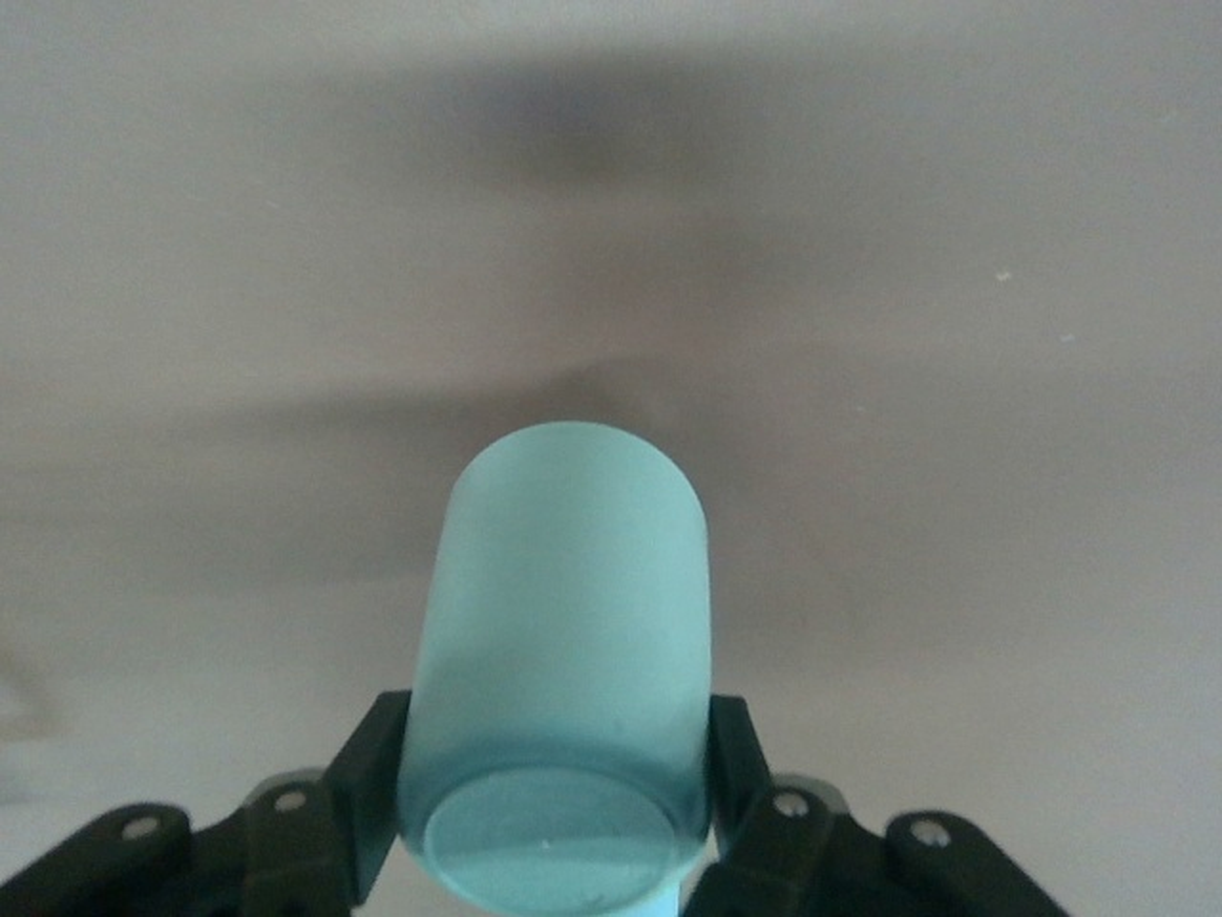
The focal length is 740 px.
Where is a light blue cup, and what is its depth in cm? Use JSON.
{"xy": [554, 765], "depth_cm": 11.9}
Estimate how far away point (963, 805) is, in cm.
35.9
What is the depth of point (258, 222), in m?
0.214
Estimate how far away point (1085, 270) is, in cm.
22.1
